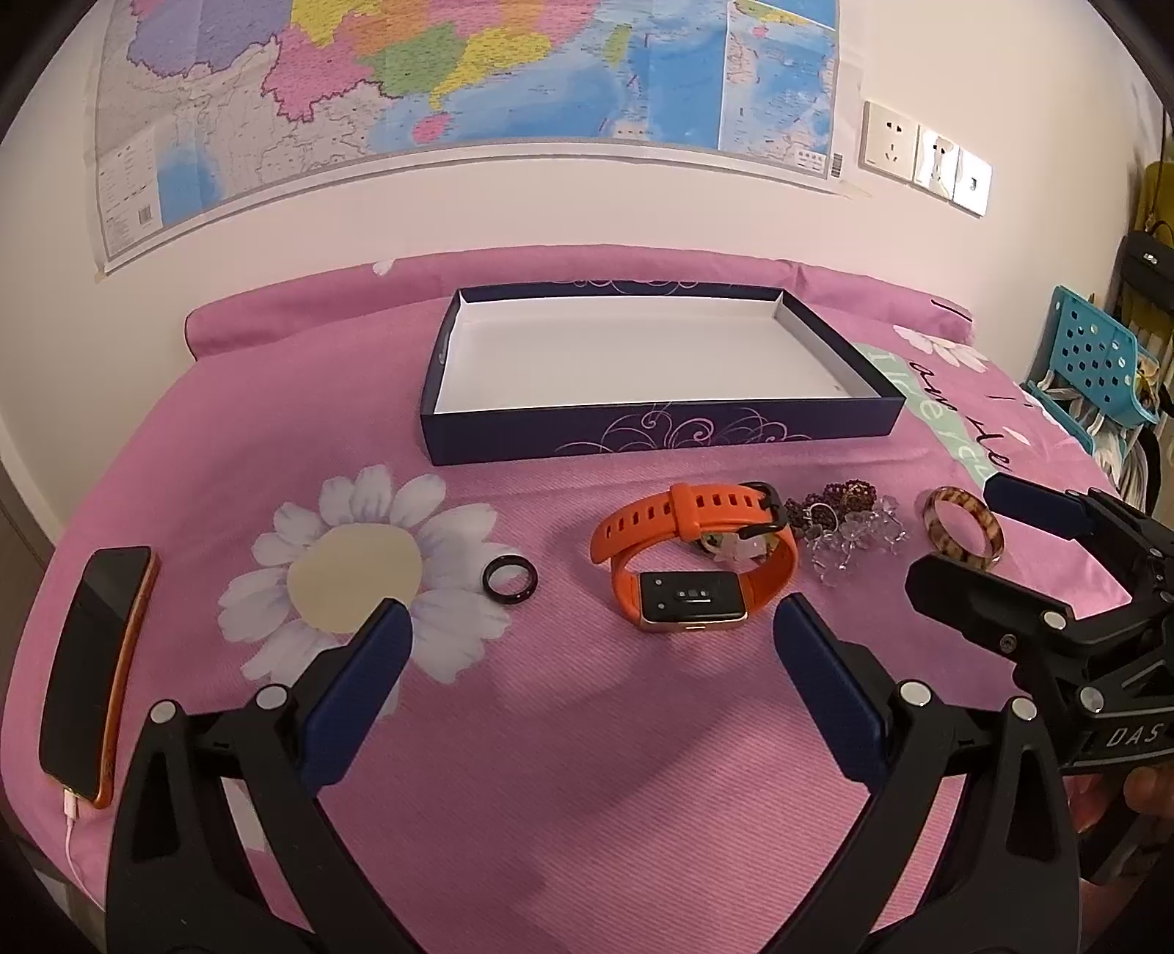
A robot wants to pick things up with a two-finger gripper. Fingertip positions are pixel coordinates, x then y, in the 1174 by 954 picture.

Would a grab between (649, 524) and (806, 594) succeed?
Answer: No

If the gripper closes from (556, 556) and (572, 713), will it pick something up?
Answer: No

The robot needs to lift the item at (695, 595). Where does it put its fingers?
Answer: [[619, 504], [649, 636]]

